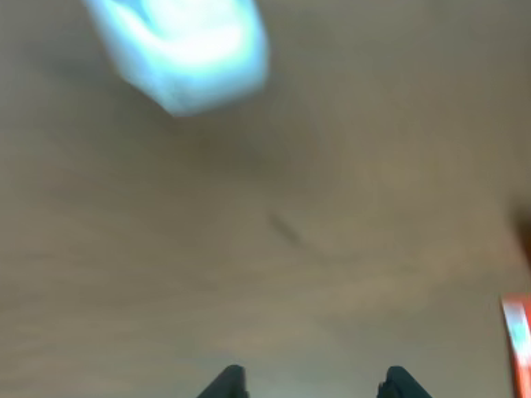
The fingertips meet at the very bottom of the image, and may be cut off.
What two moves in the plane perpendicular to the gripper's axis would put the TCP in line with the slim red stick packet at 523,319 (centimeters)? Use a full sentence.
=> To center the slim red stick packet at 523,319 on the tool axis, the gripper moves 17.1 centimeters right and 14.5 centimeters down.
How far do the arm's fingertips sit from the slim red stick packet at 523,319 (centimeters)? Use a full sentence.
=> The slim red stick packet at 523,319 is located 31.2 centimeters from the end effector's fingertips.
